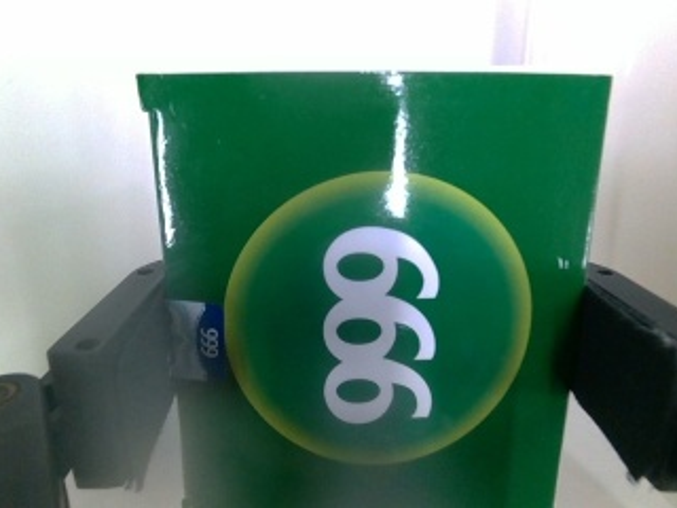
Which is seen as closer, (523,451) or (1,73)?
(523,451)

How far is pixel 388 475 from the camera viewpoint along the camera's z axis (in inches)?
3.32

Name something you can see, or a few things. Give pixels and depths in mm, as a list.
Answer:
- green box (375, 286): 76 mm

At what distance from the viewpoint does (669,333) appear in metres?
0.07

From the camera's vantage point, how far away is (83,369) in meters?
0.06

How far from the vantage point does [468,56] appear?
192 millimetres

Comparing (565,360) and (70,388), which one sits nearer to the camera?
(70,388)

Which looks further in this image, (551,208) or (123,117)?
(123,117)

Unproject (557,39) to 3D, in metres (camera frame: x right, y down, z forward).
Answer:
(0.090, -0.088, 0.191)

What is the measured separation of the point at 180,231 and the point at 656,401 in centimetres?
7.7

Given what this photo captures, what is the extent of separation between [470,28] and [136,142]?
0.15 metres

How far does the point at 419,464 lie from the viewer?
84 mm

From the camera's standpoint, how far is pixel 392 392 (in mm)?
80

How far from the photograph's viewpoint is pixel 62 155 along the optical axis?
0.644 feet

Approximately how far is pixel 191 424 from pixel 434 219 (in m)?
0.06

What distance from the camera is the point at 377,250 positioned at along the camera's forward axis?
75 mm

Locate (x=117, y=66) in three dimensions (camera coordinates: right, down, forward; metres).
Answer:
(-0.093, -0.079, 0.190)

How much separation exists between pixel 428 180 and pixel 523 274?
0.02 m
